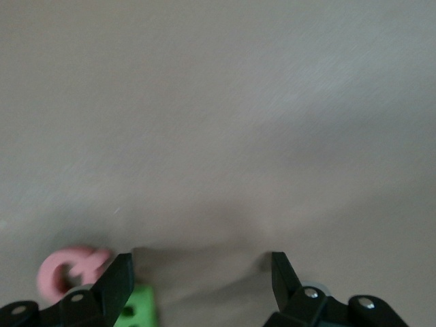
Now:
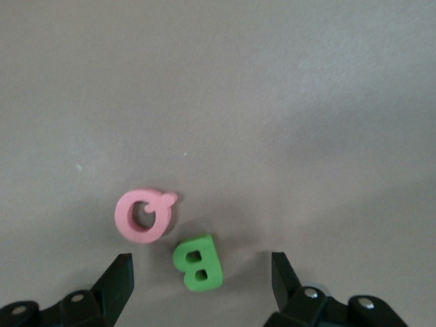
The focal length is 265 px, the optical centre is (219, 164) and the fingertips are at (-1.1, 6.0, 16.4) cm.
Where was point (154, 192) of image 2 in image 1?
[82, 252]
